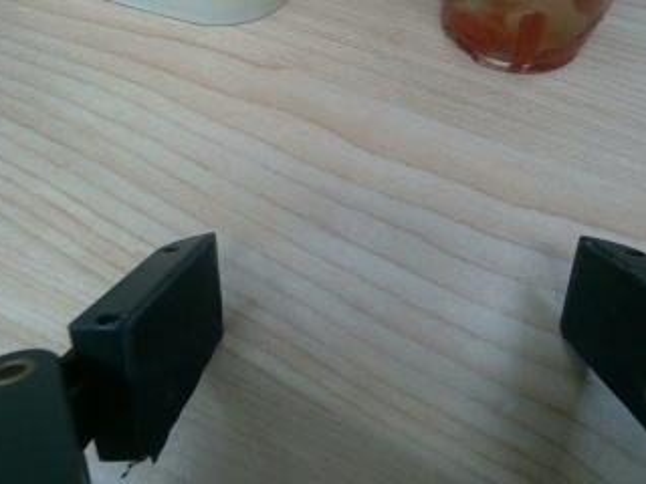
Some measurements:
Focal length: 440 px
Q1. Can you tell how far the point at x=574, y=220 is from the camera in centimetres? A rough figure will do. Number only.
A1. 11

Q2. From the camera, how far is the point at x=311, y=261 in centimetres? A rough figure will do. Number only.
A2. 11

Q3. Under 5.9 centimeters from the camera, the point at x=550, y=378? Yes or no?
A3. No

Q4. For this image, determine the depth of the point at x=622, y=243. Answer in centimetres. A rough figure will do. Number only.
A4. 11

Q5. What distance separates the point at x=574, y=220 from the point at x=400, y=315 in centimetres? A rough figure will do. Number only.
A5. 5

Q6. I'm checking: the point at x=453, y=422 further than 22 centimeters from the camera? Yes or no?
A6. No

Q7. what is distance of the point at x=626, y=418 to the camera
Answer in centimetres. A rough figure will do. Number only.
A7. 9

